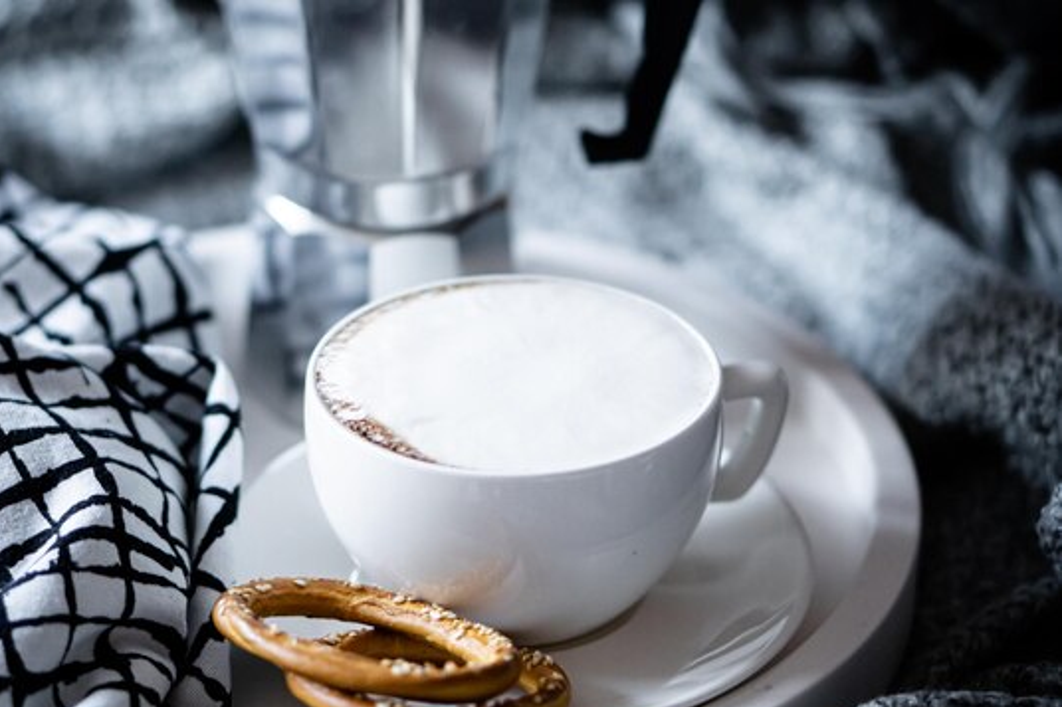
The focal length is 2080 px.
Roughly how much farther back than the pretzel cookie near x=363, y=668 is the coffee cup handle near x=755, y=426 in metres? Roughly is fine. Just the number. 0.09
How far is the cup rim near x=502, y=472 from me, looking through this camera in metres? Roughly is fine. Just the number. 0.49
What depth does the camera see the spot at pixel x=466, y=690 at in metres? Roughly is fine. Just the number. 0.46
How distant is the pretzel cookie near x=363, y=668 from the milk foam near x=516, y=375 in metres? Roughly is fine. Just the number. 0.09
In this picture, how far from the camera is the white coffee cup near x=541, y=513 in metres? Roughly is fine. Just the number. 0.49
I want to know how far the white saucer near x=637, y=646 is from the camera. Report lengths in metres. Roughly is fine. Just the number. 0.53
